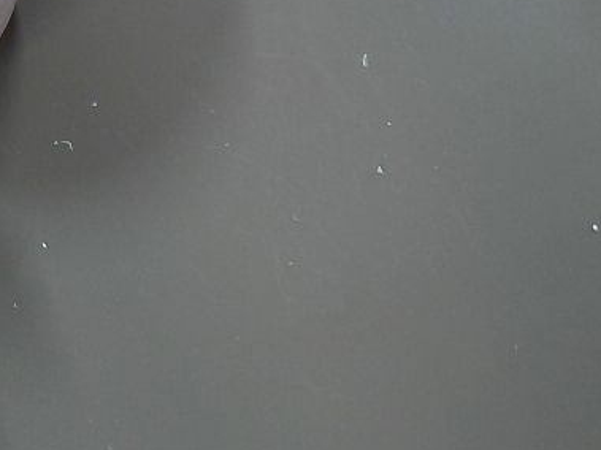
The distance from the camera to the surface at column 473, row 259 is 38cm.
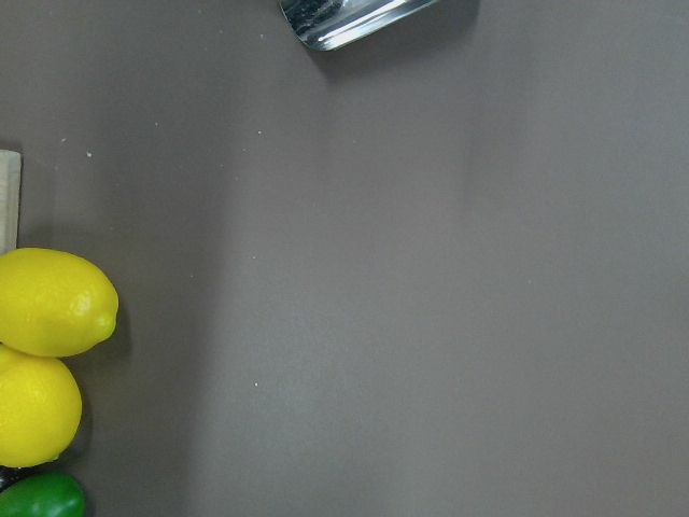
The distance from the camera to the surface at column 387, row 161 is 35cm.
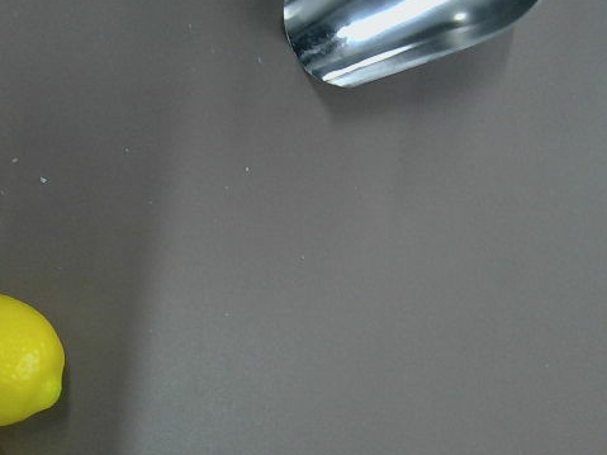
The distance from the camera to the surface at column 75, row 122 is 33cm.
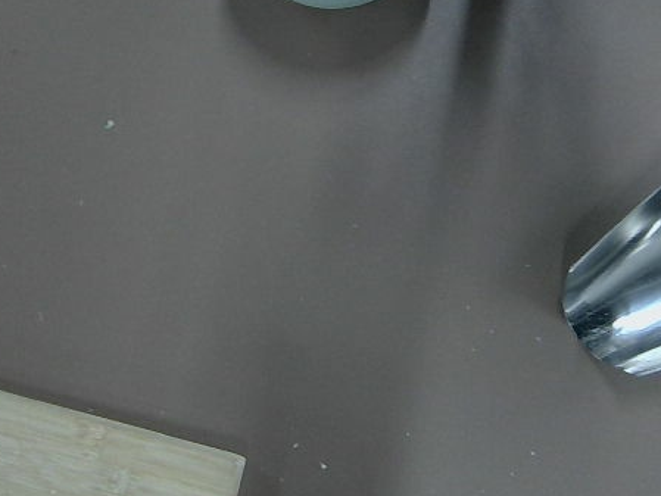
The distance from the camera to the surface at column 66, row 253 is 44cm.
